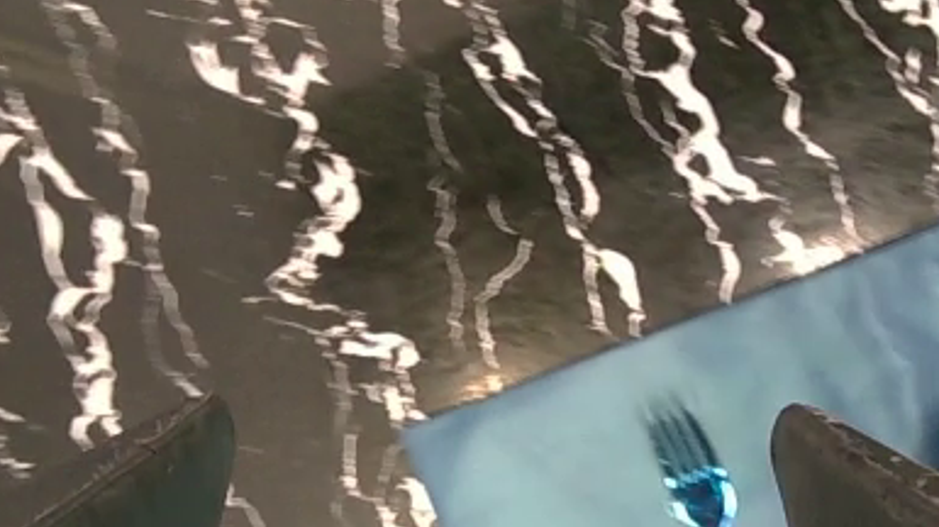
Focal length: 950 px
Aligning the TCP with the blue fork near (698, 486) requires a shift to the right.
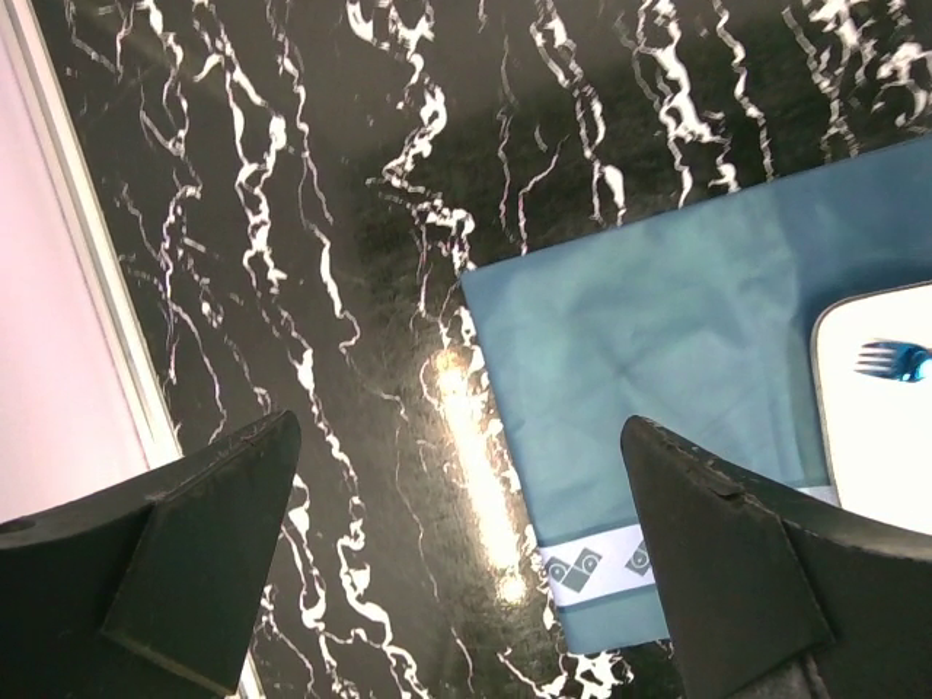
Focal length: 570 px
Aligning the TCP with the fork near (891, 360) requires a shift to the right.
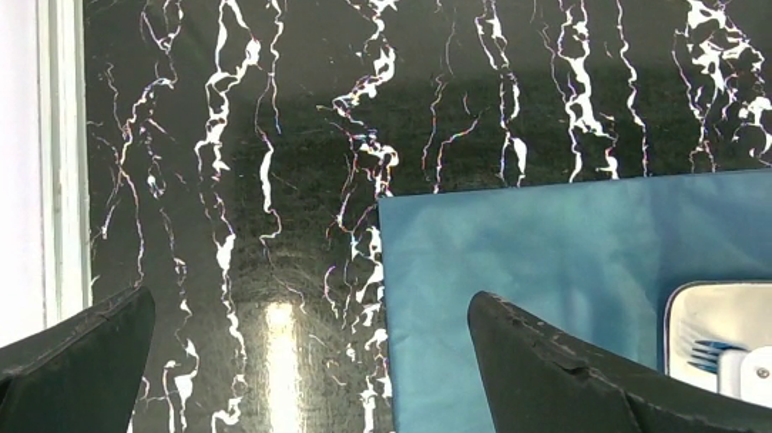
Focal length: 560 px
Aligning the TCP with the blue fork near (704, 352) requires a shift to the right.
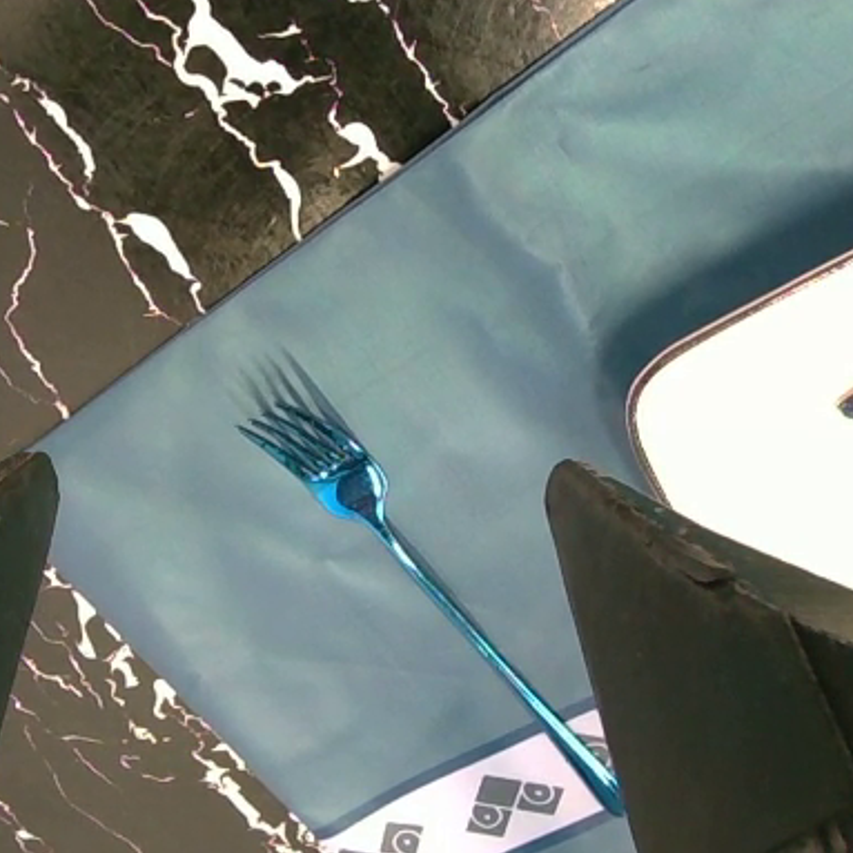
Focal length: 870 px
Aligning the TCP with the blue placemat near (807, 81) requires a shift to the right.
